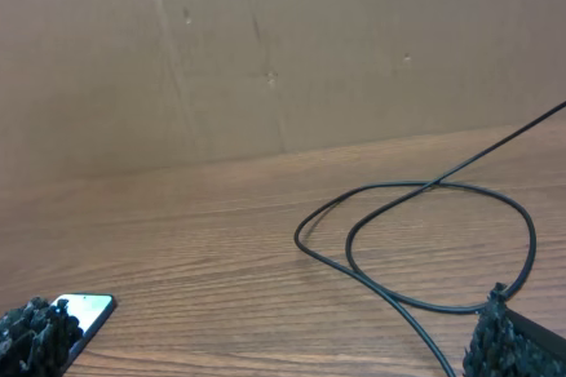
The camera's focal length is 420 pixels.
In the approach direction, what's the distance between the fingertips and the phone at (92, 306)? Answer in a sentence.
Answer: The gripper's remaining advance to be level with the phone at (92, 306) is 24 centimeters.
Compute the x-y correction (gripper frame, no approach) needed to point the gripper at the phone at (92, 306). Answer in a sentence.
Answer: The alignment correction needed for the phone at (92, 306) in gripper coordinates is 18 centimeters left and 22 centimeters down.
